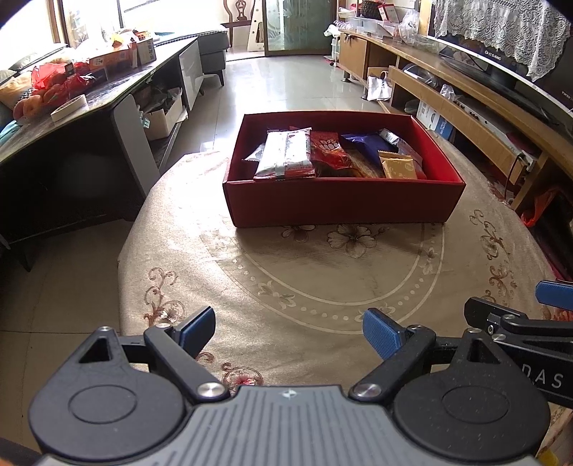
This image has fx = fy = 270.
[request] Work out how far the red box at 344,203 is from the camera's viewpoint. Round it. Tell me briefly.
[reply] About 28 cm from the camera.
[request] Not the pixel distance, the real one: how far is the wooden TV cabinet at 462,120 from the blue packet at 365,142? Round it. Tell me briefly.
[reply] approx 43 cm
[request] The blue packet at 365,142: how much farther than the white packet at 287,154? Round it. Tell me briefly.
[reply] I'd say 5 cm.
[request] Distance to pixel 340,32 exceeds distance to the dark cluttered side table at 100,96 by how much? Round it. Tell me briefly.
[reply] My estimate is 98 cm.
